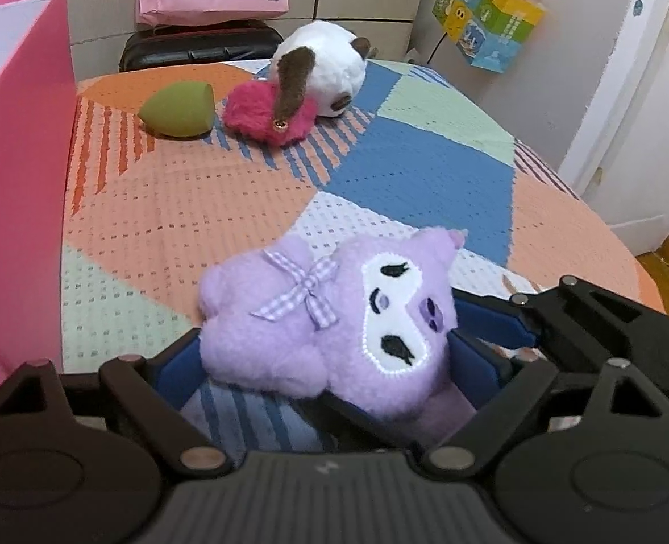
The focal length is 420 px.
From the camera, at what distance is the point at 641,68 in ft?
2.105

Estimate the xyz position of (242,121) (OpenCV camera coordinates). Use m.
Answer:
(-0.061, -0.100, 0.266)

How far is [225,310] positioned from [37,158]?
0.121 meters

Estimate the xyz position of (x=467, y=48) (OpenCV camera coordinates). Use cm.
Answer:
(30.5, -49.8, 82.7)

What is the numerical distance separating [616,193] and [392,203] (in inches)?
39.08

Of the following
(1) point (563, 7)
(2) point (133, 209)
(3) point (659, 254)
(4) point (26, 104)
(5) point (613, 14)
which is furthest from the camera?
(3) point (659, 254)

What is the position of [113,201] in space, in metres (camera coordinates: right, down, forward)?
(-0.130, -0.039, 0.224)

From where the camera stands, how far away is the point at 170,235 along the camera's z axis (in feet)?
0.705

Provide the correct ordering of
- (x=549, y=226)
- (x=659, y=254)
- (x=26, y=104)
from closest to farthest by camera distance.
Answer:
(x=26, y=104), (x=549, y=226), (x=659, y=254)

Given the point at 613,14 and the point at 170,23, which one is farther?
the point at 170,23

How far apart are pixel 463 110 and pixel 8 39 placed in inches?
16.24

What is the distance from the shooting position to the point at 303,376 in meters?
0.134

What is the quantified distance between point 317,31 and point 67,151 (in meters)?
0.195

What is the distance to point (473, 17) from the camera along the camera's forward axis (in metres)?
0.785

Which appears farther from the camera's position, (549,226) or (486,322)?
(549,226)

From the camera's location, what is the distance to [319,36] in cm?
26.2

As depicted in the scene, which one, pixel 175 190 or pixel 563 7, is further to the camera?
pixel 563 7

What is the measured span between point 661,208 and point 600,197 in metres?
0.509

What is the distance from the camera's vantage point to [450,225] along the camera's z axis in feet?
0.839

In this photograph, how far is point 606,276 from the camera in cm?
25.3

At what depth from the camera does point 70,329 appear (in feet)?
0.545

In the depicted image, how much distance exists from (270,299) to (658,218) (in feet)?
5.173

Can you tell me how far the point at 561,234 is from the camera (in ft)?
0.888
